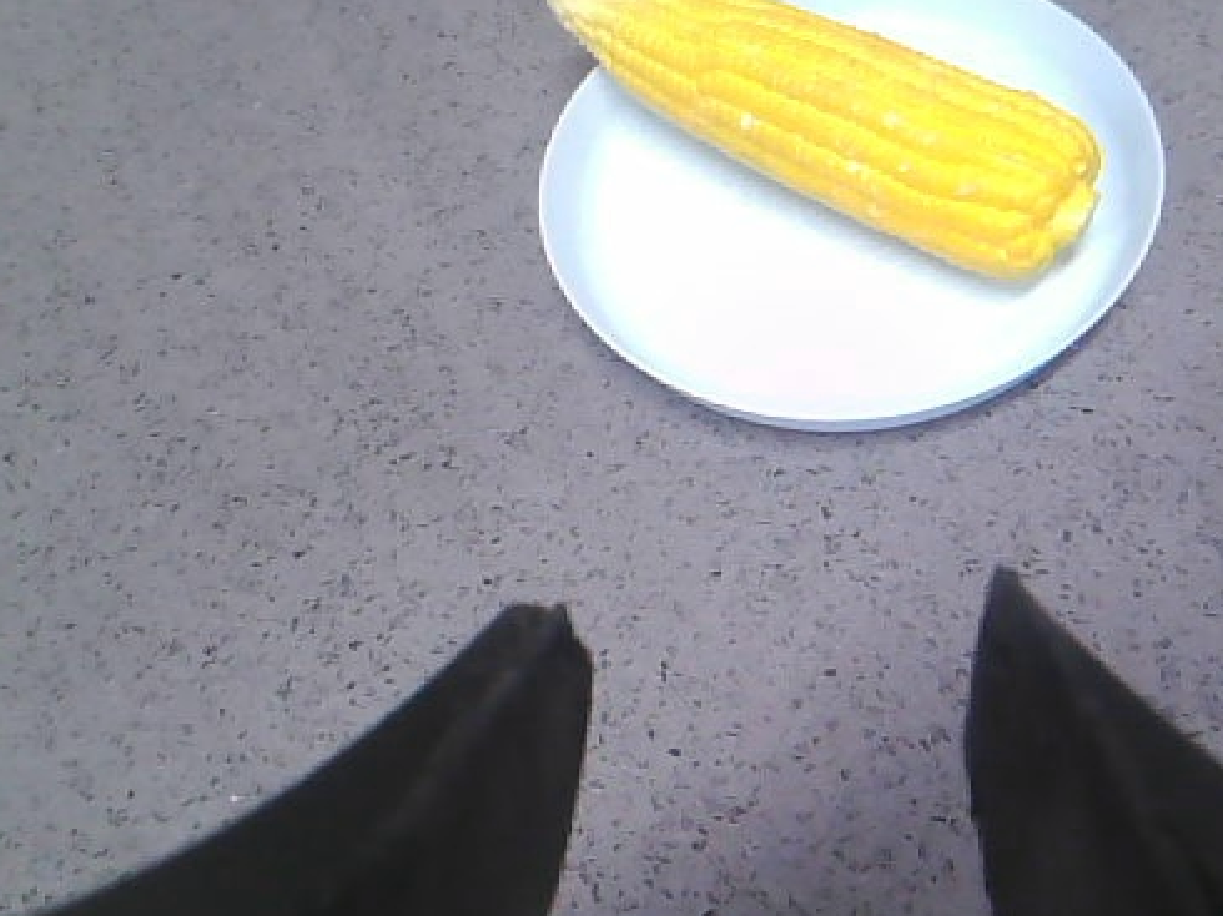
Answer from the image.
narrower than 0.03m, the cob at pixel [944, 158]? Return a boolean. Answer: false
